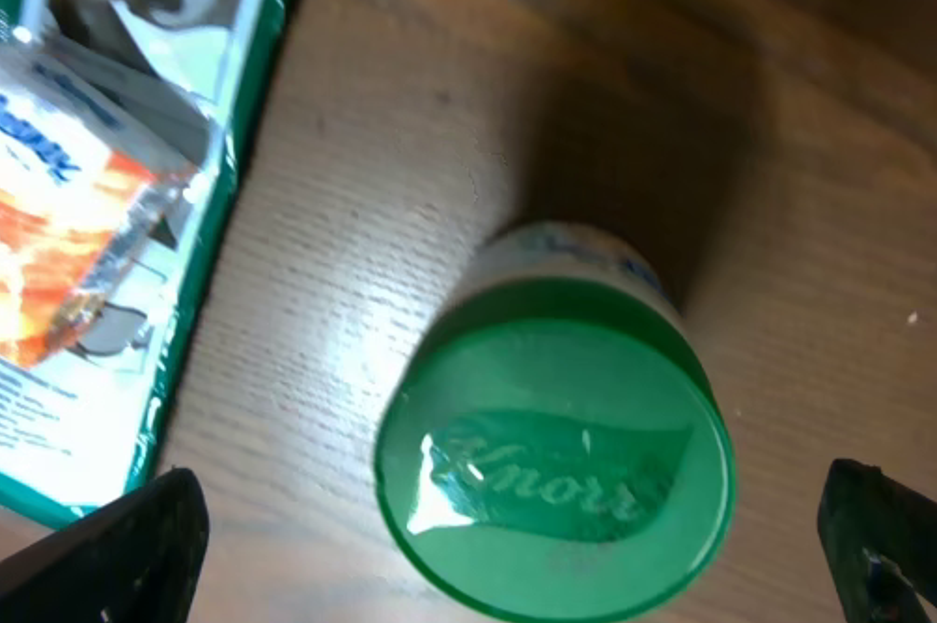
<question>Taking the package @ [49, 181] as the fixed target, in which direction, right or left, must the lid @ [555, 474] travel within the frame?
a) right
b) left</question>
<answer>b) left</answer>
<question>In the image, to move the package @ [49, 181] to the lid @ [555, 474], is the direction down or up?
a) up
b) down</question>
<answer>b) down</answer>
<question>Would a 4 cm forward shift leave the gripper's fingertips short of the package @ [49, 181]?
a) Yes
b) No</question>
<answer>a) Yes</answer>
